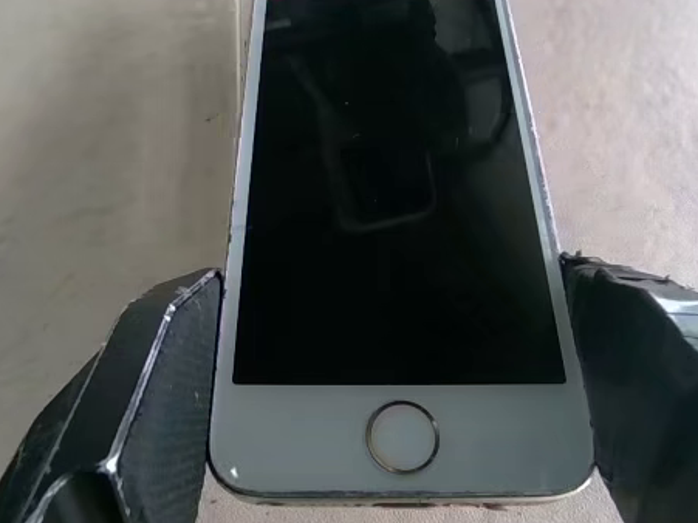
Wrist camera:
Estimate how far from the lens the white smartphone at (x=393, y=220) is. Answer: roughly 10.5 cm
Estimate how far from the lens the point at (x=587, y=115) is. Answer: roughly 16.5 cm
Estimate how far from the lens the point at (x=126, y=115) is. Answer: roughly 14.6 cm
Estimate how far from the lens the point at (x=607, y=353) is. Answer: roughly 8.7 cm
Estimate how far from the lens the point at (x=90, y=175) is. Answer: roughly 13.9 cm
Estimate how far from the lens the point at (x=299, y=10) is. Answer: roughly 13.0 cm
